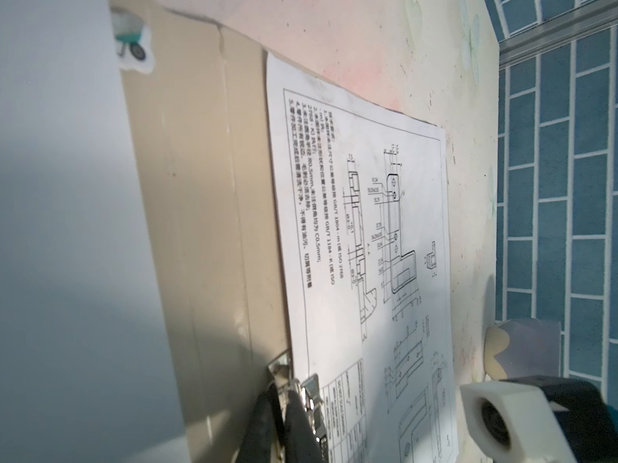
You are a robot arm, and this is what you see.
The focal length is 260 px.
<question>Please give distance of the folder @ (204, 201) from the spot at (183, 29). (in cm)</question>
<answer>4.6 cm</answer>
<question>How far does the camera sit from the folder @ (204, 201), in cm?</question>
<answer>7.6 cm</answer>
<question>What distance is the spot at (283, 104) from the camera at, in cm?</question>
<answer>10.3 cm</answer>
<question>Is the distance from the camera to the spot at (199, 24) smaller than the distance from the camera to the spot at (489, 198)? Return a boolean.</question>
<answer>True</answer>
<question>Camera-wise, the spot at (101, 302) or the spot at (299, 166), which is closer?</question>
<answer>The spot at (101, 302)</answer>
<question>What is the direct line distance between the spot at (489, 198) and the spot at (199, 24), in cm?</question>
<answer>51.1 cm</answer>
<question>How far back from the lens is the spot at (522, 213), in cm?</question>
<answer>54.8 cm</answer>
